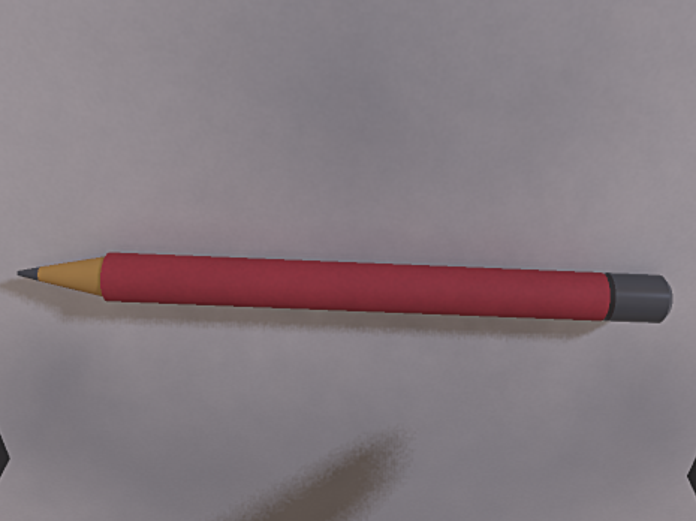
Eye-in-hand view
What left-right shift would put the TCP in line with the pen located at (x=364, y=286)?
0.2 centimetres right
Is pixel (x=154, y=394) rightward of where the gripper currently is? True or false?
False
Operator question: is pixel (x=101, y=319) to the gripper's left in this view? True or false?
True
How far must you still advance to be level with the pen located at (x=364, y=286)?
Approximately 2.3 centimetres
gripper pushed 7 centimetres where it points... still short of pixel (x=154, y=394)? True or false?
False
